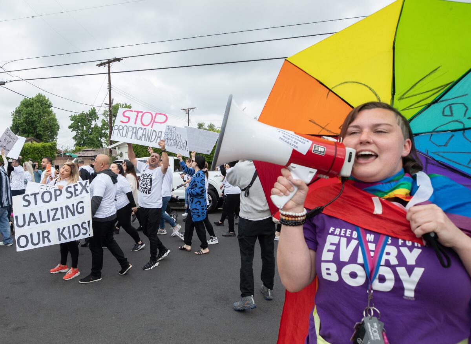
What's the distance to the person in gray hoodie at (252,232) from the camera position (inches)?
About 161.5 inches.
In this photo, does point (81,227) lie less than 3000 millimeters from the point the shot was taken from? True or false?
False.
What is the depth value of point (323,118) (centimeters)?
About 207.3 centimeters.
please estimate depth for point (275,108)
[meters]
About 2.038 meters.
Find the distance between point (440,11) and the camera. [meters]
About 1.864 meters.
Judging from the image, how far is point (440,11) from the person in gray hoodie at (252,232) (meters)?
About 2.776 meters.
